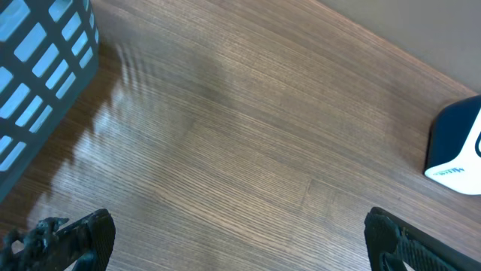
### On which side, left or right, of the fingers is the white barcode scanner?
Right

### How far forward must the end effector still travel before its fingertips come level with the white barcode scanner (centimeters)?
19.7 centimetres

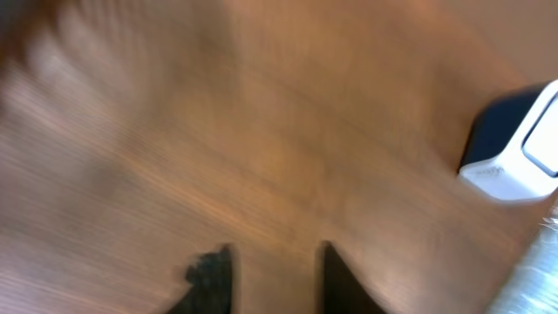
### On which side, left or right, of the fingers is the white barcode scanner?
Right

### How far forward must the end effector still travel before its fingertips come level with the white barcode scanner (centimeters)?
19.8 centimetres

